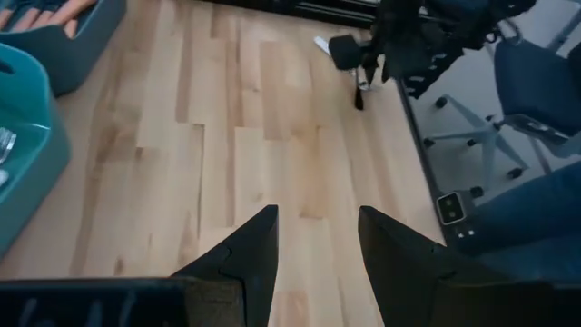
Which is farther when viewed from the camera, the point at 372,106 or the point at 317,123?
the point at 372,106

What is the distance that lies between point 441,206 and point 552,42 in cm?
162.7

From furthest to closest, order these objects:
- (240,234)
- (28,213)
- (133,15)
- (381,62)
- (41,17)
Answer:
(381,62) → (133,15) → (41,17) → (28,213) → (240,234)

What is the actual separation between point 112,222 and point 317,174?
27.5 cm

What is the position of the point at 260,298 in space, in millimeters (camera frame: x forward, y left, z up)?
(73, 8, -33)

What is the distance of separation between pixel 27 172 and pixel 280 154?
0.951 feet

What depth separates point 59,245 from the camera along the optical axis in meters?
0.320

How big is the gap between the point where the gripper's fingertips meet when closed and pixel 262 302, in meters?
0.041

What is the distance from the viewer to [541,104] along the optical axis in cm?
125.9

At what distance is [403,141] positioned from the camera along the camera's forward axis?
52.5cm

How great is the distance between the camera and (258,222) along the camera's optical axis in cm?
8.9

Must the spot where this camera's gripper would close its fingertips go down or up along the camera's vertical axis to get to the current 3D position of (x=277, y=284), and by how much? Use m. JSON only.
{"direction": "down", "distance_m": 0.127}

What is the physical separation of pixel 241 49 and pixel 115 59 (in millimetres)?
200

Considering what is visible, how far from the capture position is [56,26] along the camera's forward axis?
317 millimetres

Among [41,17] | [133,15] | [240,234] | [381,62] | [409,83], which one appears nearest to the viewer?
[240,234]

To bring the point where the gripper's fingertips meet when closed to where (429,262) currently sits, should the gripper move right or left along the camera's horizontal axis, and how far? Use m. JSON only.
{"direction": "right", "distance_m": 0.020}

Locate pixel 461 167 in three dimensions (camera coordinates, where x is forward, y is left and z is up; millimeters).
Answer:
(1678, -968, -8)

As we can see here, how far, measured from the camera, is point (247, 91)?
483 mm

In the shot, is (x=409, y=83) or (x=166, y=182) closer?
(x=166, y=182)

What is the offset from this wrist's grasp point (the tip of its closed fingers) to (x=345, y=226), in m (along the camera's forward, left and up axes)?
(0.311, -0.065, -0.067)

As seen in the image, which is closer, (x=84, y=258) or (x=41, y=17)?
(x=84, y=258)

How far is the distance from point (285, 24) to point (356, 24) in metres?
0.165

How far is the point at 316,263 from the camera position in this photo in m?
0.386

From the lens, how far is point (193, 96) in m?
0.452

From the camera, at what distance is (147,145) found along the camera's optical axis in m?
0.397

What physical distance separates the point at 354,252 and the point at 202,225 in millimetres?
207

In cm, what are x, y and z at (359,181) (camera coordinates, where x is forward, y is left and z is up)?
(46.1, -10.3, -2.3)
